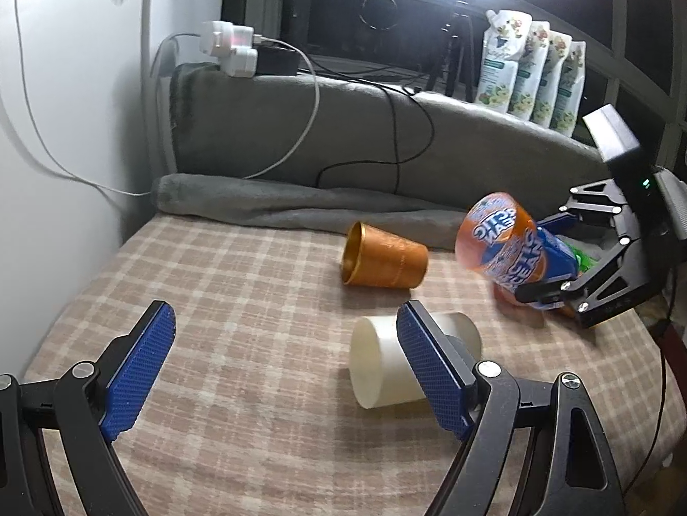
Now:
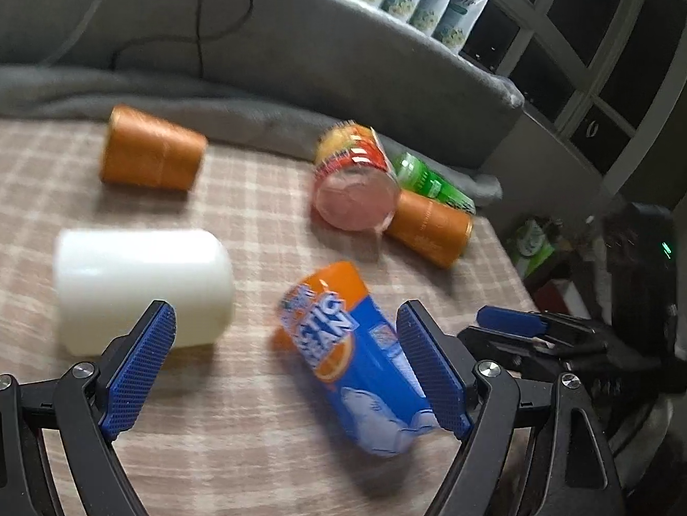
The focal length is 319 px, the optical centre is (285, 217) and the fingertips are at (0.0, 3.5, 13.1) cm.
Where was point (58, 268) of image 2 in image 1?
[379, 345]
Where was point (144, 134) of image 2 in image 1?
[386, 248]
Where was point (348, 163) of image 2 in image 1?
[524, 255]
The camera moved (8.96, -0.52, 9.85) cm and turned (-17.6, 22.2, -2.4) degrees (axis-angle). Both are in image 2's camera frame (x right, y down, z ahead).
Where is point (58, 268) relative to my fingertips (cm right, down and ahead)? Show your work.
Same point in image 1: (379, 345)
Lens distortion: too large to triangulate
Estimated depth ≈ 12.4 cm
Right of the camera ≈ -11.0 cm
Down from the camera ≈ 2.4 cm
From the fingertips = (right, down, depth) − fingertips = (-11.0, 2.4, 12.4) − (0.0, 3.5, 13.1) = (-11.0, -1.1, -0.7) cm
Between the fingers? no
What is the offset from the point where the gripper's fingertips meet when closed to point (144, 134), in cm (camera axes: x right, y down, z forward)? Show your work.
Same point in image 1: (386, 248)
Lens distortion: too large to triangulate
Estimated depth ≈ 22.9 cm
Right of the camera ≈ -11.2 cm
Down from the camera ≈ -6.5 cm
From the fingertips = (right, down, depth) − fingertips = (-11.2, -6.5, 22.9) − (0.0, 3.5, 13.1) = (-11.2, -10.0, 9.8) cm
Between the fingers? no
